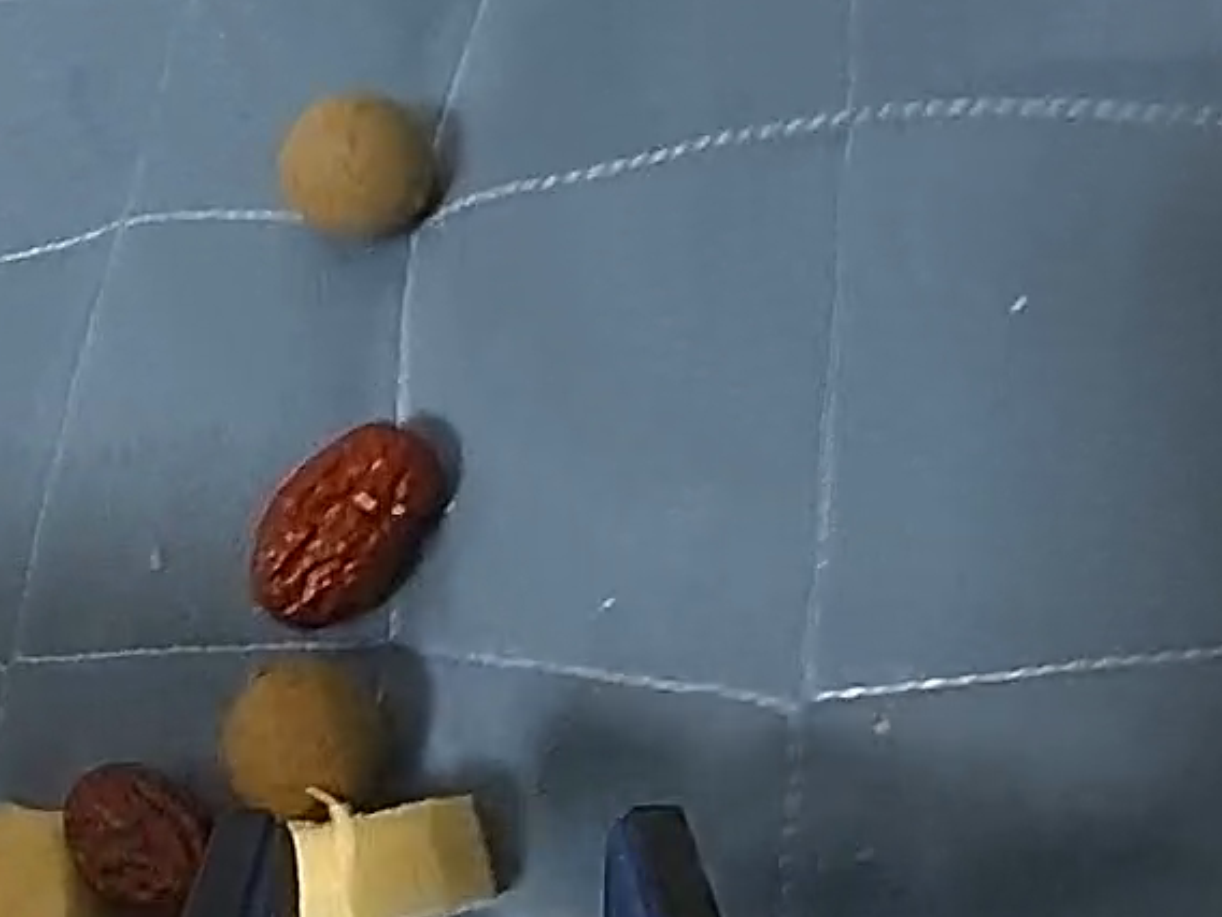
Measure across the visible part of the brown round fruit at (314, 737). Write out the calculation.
Actual size ≈ 2.2 cm
Opposite edges: (220, 737), (388, 737)
Size in the image = 388 − 220 = 168 px
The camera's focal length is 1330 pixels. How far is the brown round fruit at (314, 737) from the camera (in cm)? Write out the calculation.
Distance = focal length × actual size ÷ size in the image = 1330 × 2.2 ÷ 168 = 17.4 cm
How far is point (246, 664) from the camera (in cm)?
18.7
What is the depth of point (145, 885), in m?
0.172
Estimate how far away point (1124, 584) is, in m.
0.133
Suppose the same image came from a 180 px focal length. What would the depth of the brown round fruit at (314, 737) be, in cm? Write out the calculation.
Distance = focal length × actual size ÷ size in the image = 180 × 2.2 ÷ 168 = 2.4 cm
